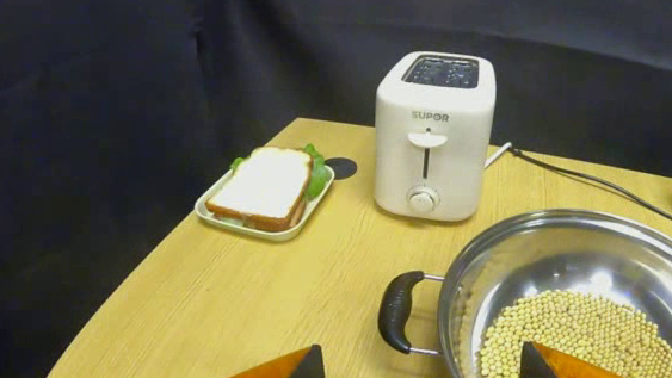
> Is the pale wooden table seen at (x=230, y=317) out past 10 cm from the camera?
Yes.
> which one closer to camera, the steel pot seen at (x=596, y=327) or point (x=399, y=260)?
The steel pot seen at (x=596, y=327).
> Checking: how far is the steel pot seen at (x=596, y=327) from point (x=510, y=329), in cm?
~7.8 cm.
